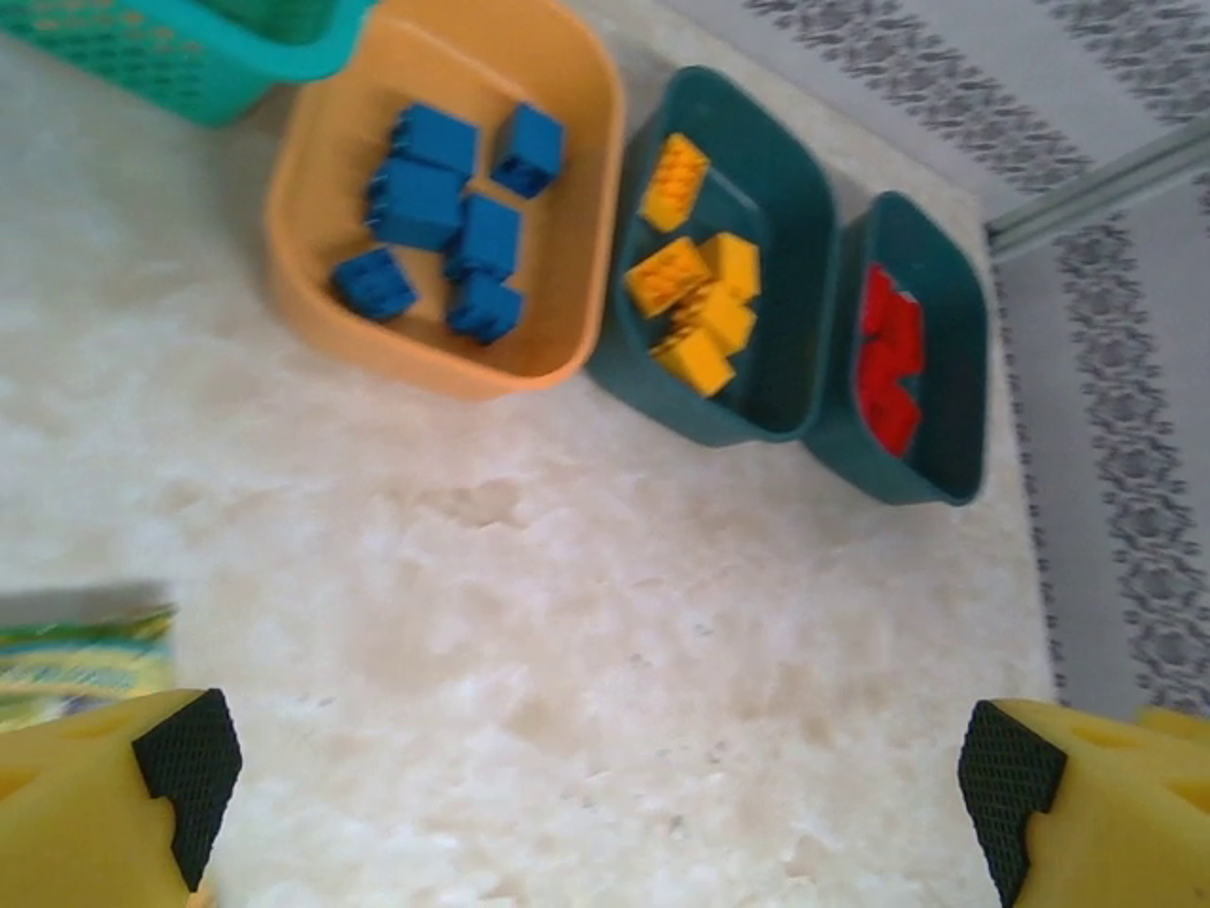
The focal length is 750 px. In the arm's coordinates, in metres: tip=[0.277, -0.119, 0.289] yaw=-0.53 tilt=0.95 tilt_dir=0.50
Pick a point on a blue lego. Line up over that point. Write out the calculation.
Blue lego: at (526, 169)
Spot straight below the gripper: (210, 707)
Offset right in the picture ≈ 0.119 m
Offset up in the picture ≈ 0.301 m
Picture right, in the arm's axes = (cos(yaw), sin(yaw)) = (cos(-0.53), sin(-0.53)) = (0.863, -0.506)
Picture up, in the arm's axes = (-sin(yaw), cos(yaw)) = (0.506, 0.863)
Move = offset right × picture right + offset up × picture up = 0.119 × (0.863, -0.506) + 0.301 × (0.506, 0.863) = (0.255, 0.200) m
Target = tip + move = (0.277, -0.119) + (0.255, 0.200) = (0.532, 0.081) m
Length of the move = √(0.255² + 0.200²) = 0.324 m
Lined up before moving (within 0.02 m)? 0.324 ≥ 0.02, so no
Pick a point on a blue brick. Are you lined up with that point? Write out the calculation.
Blue brick: at (430, 137)
Spot straight below the gripper: (210, 707)
Offset right in the picture ≈ 0.056 m
Offset up in the picture ≈ 0.287 m
Picture right, in the arm's axes = (cos(yaw), sin(yaw)) = (cos(-0.53), sin(-0.53)) = (0.863, -0.506)
Picture up, in the arm's axes = (-sin(yaw), cos(yaw)) = (0.506, 0.863)
Move = offset right × picture right + offset up × picture up = 0.056 × (0.863, -0.506) + 0.287 × (0.506, 0.863) = (0.194, 0.219) m
Target = tip + move = (0.277, -0.119) + (0.194, 0.219) = (0.471, 0.100) m
Length of the move = √(0.194² + 0.219²) = 0.293 m
Lined up (within 0.02 m)? 0.293 ≥ 0.02, so no
